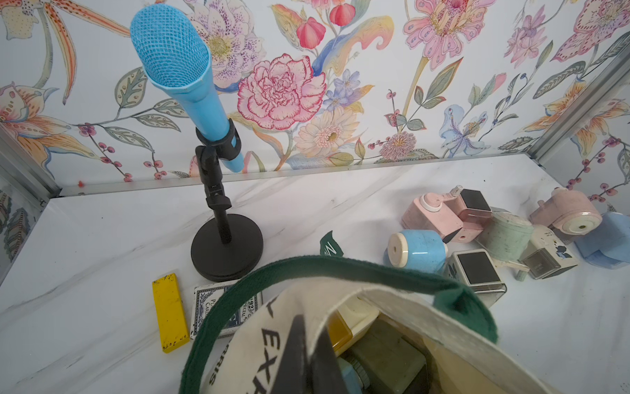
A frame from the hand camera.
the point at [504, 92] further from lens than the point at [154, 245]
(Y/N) Y
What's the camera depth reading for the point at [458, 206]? 40.6 cm
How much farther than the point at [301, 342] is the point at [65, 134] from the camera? 29.9 cm
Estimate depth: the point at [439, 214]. 39.9 cm
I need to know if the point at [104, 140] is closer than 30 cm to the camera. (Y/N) N
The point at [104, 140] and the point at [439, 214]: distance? 58.4 cm
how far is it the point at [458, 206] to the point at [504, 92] 31.5 cm
